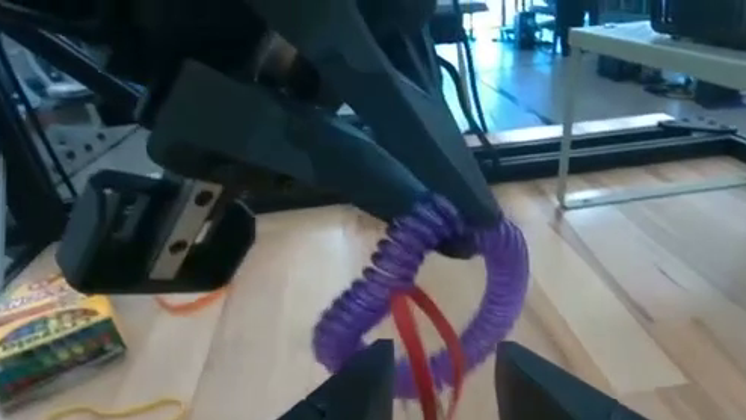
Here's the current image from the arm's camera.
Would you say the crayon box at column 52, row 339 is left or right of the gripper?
Left.
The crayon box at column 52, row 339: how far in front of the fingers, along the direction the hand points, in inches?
7 in.
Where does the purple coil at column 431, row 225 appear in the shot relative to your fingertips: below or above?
Above.
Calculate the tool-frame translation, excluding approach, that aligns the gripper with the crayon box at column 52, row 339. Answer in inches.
Left by 9 in; down by 3 in.
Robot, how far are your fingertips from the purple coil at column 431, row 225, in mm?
31 mm.
